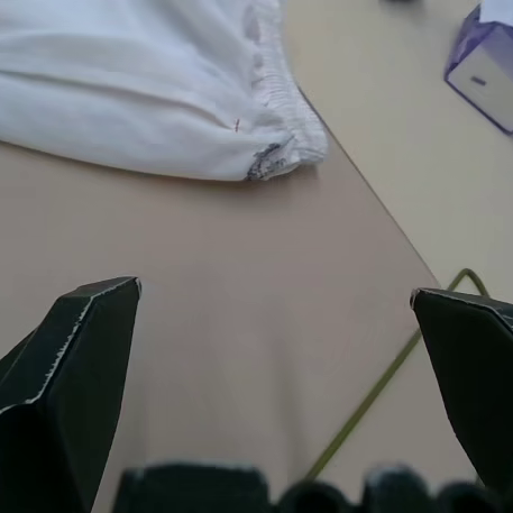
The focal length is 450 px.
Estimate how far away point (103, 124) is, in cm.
21.2
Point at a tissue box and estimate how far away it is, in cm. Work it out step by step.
Position in the image: (512, 79)
Edge pixels: (500, 128), (512, 27)
Apparent span = sqrt((512 - 500)**2 + (128 - 27)**2) = 102 px
Real span ~ 9.1 cm
Depth = focal length * real span / apparent span = 450 * 9.1 / 102 = 40.1 cm
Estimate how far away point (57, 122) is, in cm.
20.2
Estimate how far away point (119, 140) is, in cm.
21.4
